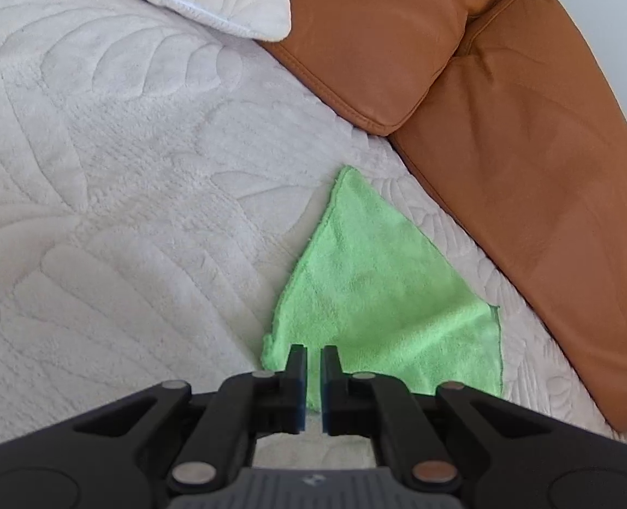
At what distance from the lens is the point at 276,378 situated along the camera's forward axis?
0.106m

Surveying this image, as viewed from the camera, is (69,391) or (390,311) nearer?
(69,391)

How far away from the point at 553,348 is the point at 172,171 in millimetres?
636

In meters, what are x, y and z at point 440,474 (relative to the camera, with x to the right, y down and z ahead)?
(0.021, 0.036, 0.058)

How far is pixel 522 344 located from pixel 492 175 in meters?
0.229

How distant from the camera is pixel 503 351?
400 mm

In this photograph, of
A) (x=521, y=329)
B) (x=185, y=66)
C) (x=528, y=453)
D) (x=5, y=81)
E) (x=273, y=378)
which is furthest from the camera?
(x=521, y=329)

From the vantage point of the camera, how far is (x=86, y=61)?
0.672ft

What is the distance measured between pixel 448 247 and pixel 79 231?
1.274 feet

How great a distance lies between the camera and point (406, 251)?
0.347m

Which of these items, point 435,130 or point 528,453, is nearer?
point 528,453

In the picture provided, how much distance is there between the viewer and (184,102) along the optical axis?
253mm

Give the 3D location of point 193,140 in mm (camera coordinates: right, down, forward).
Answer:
(-74, -71, 240)

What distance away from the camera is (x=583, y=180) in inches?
20.84

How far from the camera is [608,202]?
552mm

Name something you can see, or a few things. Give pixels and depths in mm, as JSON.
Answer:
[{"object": "white quilted bed", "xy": [77, 216], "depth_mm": 160}, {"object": "brown leather cushions", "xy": [541, 151], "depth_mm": 514}]

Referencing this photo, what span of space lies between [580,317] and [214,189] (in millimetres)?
647

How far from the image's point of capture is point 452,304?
0.351m
